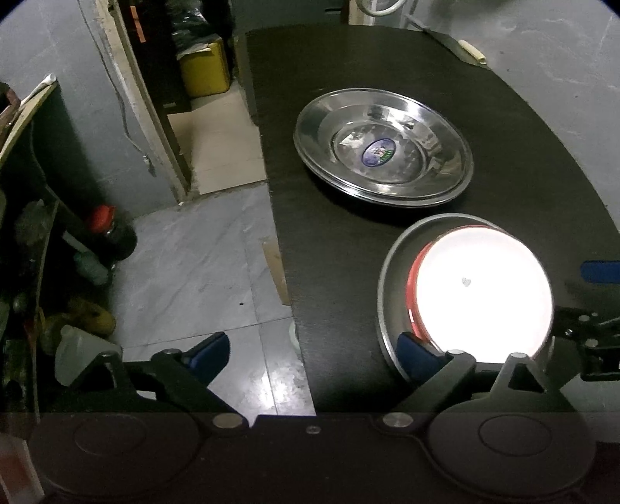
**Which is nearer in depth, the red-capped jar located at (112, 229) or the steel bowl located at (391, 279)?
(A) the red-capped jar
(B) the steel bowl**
B

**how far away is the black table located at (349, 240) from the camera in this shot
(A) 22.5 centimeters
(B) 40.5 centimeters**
A

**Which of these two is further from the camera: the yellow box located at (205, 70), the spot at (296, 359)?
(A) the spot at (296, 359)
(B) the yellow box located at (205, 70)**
B

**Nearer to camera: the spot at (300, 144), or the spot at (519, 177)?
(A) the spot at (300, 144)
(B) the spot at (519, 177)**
A

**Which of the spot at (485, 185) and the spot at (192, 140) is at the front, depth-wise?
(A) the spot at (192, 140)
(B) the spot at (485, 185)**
B

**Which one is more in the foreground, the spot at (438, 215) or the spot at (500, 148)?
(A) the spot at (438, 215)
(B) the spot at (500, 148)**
A

